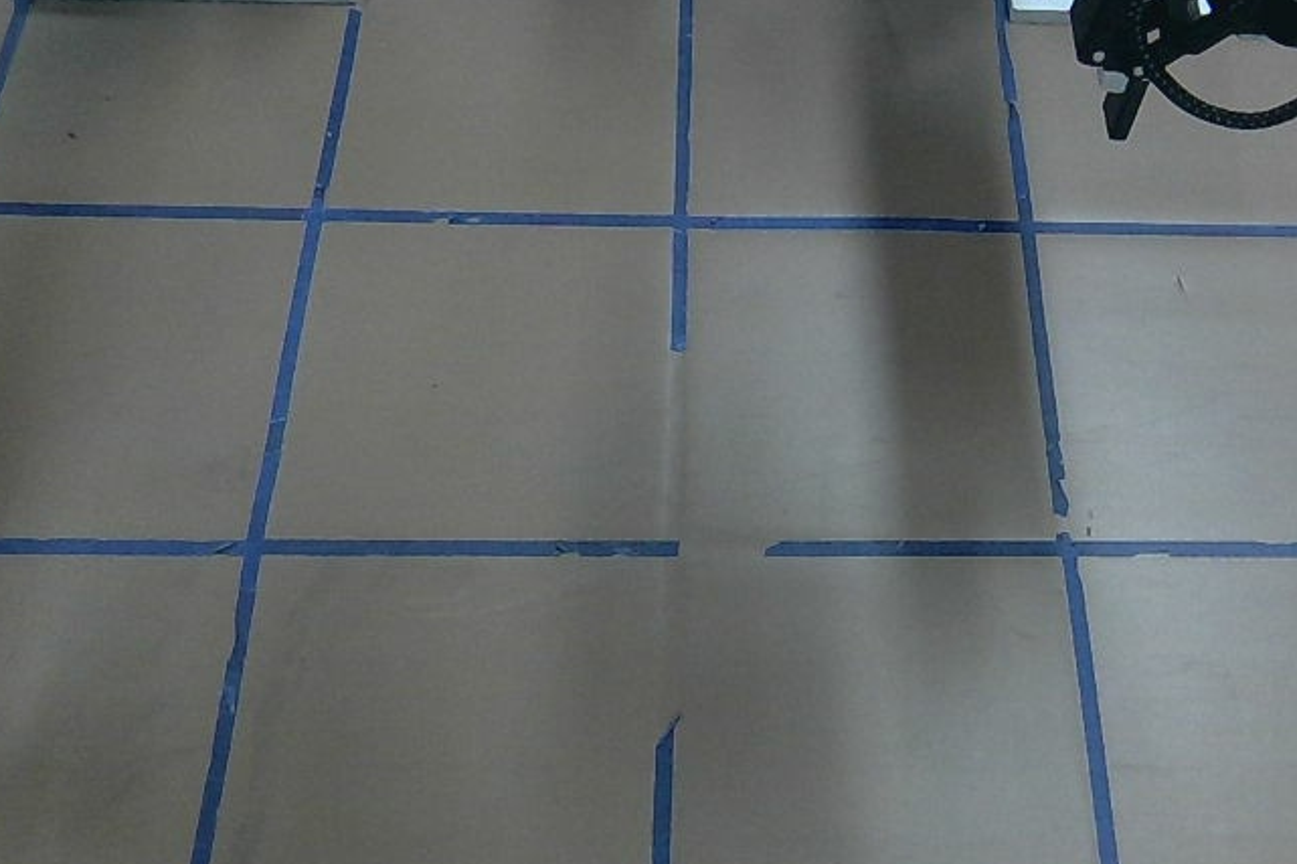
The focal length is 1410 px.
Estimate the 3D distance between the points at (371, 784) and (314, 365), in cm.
27.2
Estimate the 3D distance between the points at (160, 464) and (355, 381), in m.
0.124
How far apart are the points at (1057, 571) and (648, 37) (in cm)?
48.8
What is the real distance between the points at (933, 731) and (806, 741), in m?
0.073
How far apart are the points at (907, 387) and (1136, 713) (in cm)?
24.2
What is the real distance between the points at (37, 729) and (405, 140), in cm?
43.9
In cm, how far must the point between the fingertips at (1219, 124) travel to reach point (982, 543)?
34.4
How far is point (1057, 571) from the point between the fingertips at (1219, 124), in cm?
34.8
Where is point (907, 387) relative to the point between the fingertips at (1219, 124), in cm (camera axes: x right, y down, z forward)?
-10.7, 12.3, 30.9
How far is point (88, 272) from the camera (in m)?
0.931
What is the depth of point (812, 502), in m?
0.868
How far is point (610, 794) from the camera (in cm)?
77.5
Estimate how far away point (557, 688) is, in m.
0.802
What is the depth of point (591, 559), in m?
0.843
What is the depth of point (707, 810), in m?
0.776
